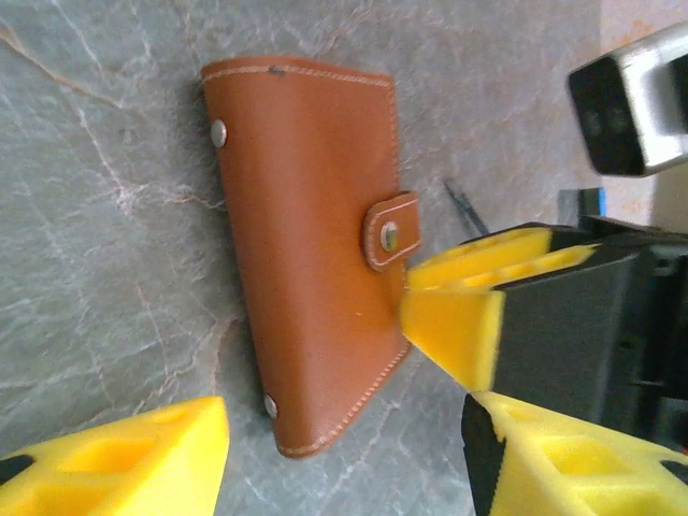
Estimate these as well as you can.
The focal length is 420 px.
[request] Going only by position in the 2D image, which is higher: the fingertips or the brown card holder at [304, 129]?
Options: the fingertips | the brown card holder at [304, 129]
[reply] the brown card holder at [304, 129]
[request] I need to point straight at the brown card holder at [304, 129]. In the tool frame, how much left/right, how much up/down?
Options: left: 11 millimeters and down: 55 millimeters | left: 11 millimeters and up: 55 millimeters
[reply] left: 11 millimeters and up: 55 millimeters
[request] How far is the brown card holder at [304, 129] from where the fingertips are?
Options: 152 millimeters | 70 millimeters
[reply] 70 millimeters
